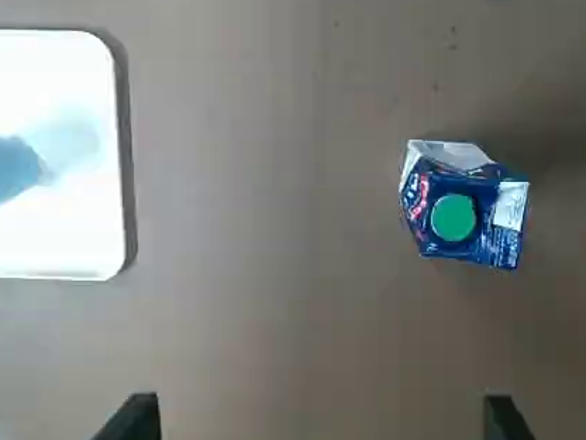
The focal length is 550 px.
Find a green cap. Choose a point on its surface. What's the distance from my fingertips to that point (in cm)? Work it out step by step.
Where the fingertips would meet: pixel (325, 400), depth ≈ 15.6 cm
Green cap: pixel (455, 210), depth ≈ 39.6 cm
Forward = object depth − fingertip depth = 39.6 − 15.6 = 24.0 cm
Right of the fingertips ≈ 8.1 cm
Down from the fingertips ≈ -5.4 cm
Straight-line distance = √(forward² + right² + down²) = √(24.0² + 8.1² + (-5.4)²) = 25.9 cm
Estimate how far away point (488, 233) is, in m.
0.40
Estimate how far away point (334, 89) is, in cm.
56.7
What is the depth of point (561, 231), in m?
0.59
